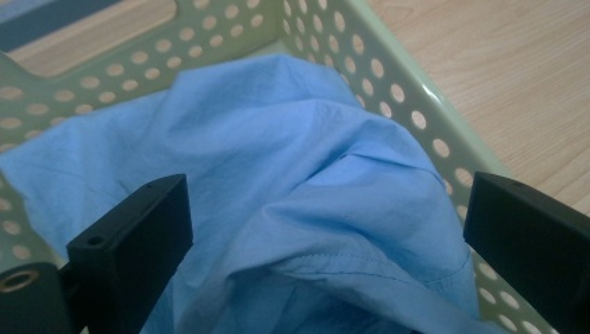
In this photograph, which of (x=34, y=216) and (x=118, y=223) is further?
(x=34, y=216)

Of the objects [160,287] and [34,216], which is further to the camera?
[34,216]

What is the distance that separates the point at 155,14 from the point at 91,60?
101 mm

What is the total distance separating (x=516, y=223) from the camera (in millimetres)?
75

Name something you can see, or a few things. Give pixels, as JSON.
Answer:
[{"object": "blue cloth", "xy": [292, 181]}]

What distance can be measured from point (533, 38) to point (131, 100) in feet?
0.922

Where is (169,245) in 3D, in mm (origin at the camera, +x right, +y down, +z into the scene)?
(-33, 21, 80)

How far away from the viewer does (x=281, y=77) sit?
0.157 m

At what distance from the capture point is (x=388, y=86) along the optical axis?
134 mm

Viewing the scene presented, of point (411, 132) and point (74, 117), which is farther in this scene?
point (74, 117)

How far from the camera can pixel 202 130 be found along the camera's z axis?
14.9 centimetres

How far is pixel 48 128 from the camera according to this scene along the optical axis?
0.564ft

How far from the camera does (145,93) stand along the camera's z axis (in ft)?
0.626

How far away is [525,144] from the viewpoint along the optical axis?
20.0cm

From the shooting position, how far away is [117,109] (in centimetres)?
16.7

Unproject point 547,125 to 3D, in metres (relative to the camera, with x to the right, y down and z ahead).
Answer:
(0.172, -0.028, 0.203)

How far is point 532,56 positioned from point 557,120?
0.051 meters

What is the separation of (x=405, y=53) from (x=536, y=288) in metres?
0.090
